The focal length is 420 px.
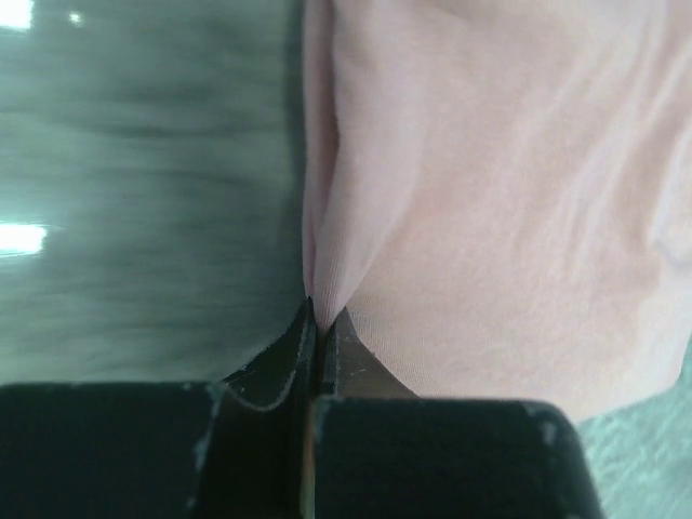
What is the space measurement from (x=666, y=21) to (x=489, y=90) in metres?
0.10

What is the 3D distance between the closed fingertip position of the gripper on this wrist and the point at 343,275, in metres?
0.01

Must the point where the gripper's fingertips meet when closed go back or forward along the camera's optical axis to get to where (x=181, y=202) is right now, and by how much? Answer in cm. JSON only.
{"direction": "back", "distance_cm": 2.2}

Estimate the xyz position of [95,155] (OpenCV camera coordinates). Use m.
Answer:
(-0.067, -0.029, 0.113)

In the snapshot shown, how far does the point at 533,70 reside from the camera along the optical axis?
16.3 centimetres

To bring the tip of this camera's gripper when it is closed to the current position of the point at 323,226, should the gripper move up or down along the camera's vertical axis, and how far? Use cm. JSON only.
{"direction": "up", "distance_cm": 3.0}

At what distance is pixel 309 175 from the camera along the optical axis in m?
0.14

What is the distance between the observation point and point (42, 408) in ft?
0.11

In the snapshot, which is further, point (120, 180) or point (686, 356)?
point (686, 356)

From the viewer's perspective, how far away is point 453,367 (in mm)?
206

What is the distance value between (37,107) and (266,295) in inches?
3.35

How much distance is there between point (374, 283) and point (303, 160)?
0.189 ft

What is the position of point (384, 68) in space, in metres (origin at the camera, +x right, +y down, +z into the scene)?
(0.013, -0.062, 0.135)

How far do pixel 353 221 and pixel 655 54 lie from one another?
163 millimetres

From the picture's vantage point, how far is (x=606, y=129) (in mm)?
194

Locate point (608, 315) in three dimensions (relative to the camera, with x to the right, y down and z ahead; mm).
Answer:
(159, 32, 253)

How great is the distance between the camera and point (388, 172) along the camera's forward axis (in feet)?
0.49

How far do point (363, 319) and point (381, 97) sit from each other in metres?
0.09

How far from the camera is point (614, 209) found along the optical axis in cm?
22.0

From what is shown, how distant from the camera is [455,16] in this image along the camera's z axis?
0.463 feet

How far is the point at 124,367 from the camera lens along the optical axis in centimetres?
14.0

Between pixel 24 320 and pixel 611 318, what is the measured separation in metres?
0.29

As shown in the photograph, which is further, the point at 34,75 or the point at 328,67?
the point at 328,67

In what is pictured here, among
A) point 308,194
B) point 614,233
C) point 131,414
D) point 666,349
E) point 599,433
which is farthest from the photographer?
point 599,433

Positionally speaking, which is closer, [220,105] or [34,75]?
[34,75]

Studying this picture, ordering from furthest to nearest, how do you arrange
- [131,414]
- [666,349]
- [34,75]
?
[666,349] → [34,75] → [131,414]

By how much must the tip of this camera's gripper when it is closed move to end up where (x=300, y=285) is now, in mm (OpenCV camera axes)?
(-11, -9, 8)
